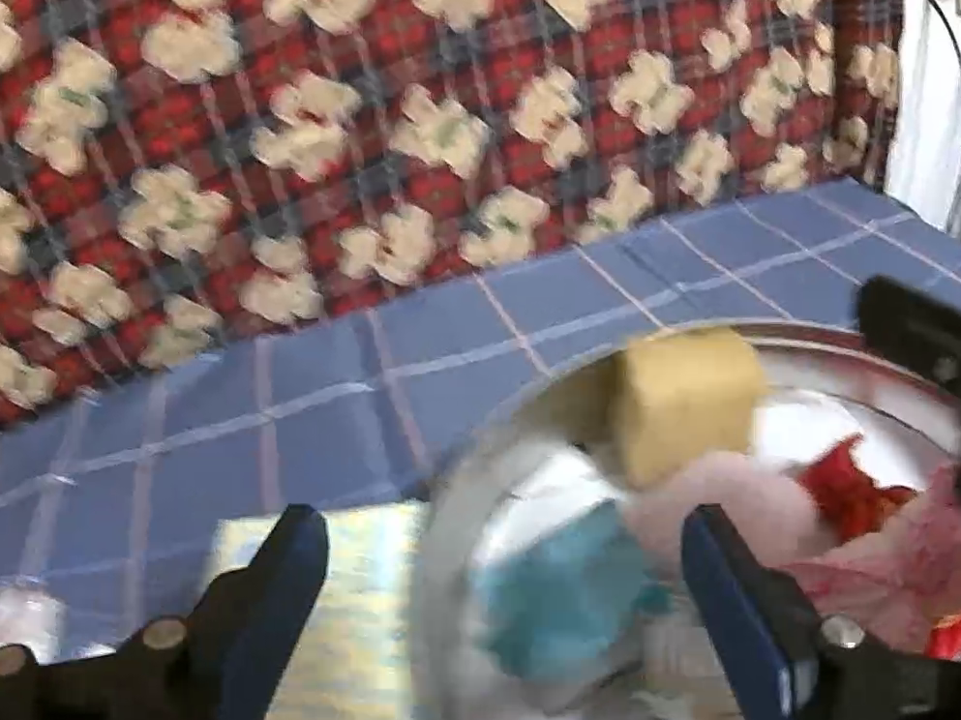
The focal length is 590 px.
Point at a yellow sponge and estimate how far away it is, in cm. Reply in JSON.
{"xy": [688, 394], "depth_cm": 24.6}
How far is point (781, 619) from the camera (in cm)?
7.4
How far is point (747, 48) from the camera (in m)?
0.458
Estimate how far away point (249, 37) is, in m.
0.312
